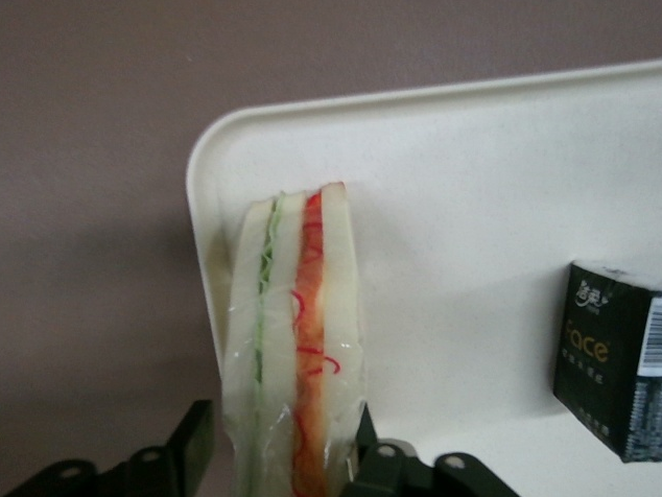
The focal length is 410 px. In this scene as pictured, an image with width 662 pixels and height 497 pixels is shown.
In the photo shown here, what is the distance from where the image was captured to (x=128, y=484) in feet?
0.314

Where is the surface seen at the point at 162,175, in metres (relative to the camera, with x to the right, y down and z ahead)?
(-0.084, -0.036, 0.201)

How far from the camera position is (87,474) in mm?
104

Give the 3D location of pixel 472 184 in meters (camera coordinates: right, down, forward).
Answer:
(0.072, -0.032, 0.204)

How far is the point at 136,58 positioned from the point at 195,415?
16.4 centimetres

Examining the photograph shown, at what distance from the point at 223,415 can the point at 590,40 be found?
234 mm

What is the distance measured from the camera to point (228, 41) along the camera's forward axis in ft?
0.632

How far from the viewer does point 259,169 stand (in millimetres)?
200

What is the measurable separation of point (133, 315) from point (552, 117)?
0.237 m

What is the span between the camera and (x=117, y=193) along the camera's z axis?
20.2 centimetres

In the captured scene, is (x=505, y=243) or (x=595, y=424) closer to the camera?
(x=595, y=424)

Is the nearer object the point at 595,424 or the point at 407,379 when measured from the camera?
the point at 595,424

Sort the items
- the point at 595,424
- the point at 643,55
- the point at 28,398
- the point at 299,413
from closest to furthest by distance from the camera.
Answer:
the point at 299,413, the point at 595,424, the point at 643,55, the point at 28,398

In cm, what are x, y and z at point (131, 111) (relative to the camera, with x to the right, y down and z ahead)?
(-9.7, -6.7, 19.7)

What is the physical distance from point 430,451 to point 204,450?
0.459 ft

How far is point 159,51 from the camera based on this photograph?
19.3 centimetres

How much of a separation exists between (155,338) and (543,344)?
208mm

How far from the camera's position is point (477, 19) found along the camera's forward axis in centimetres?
19.4

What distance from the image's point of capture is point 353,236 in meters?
0.206

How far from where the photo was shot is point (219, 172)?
200mm

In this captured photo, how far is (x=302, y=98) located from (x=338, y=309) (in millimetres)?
109

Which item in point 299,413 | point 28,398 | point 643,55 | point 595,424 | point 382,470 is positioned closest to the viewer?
point 382,470

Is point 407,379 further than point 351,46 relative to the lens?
Yes
